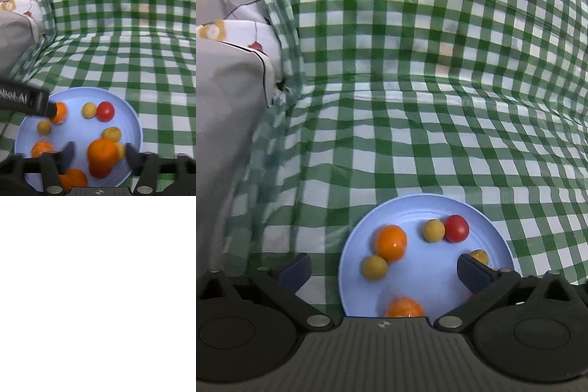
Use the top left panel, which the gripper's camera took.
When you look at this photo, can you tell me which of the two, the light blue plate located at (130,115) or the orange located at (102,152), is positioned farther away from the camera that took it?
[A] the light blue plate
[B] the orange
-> A
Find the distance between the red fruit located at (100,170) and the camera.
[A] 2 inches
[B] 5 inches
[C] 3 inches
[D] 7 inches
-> D
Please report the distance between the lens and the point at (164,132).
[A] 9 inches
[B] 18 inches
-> A
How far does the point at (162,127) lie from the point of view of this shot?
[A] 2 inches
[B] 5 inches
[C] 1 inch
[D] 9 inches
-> D
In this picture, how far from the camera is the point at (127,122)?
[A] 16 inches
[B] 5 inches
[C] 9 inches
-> C
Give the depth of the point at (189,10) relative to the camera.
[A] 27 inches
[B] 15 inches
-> B
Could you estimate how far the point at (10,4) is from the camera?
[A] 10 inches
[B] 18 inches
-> B
